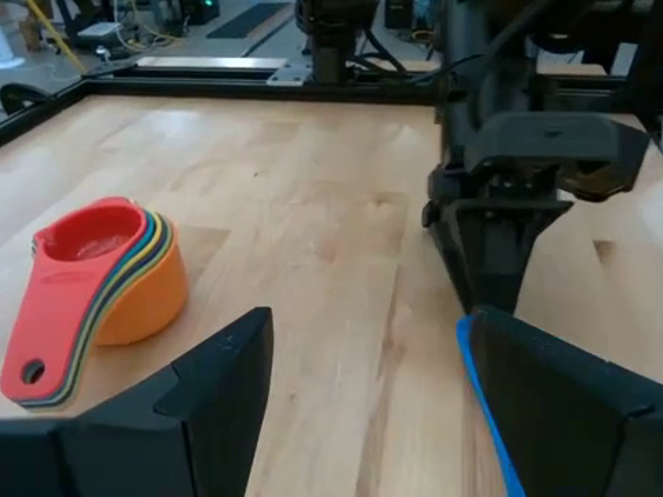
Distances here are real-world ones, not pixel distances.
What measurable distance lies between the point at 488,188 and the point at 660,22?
1.269ft

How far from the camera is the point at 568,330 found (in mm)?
282

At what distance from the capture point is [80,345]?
212 mm

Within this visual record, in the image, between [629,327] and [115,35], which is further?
[115,35]

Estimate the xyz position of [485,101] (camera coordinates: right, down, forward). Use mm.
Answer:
(87, -83, 252)

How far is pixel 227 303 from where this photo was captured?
30.9 cm

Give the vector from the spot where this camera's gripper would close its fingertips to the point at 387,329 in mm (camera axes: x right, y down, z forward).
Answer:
(27, 32, 177)

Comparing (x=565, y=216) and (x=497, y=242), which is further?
(x=565, y=216)

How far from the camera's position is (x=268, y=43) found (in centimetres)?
362.7

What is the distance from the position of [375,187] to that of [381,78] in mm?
236

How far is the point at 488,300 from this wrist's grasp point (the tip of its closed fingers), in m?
0.158

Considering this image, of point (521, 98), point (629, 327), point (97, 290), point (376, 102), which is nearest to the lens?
point (97, 290)

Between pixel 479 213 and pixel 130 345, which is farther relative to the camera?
pixel 130 345

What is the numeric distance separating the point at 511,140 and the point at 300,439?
177 millimetres

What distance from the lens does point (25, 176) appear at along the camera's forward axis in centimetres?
46.4

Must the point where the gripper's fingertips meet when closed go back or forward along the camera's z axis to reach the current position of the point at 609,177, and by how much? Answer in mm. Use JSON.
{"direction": "forward", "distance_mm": 91}

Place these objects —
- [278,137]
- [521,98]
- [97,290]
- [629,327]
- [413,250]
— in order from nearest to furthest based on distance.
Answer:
[97,290] → [521,98] → [629,327] → [413,250] → [278,137]

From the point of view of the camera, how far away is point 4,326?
0.298 metres

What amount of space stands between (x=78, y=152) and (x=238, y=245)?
0.278 metres

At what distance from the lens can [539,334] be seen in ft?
0.284

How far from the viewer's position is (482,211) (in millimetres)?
240

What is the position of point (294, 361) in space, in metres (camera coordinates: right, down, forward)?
(-0.022, 0.068, 0.269)

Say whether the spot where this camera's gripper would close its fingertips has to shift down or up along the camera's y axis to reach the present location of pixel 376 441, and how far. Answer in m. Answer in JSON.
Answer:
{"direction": "down", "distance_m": 0.079}

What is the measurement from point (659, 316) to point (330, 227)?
239 mm

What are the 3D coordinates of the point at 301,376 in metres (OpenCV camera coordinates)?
(-0.017, 0.075, 0.261)

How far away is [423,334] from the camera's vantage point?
0.283 metres

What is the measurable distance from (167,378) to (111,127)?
57.1 centimetres
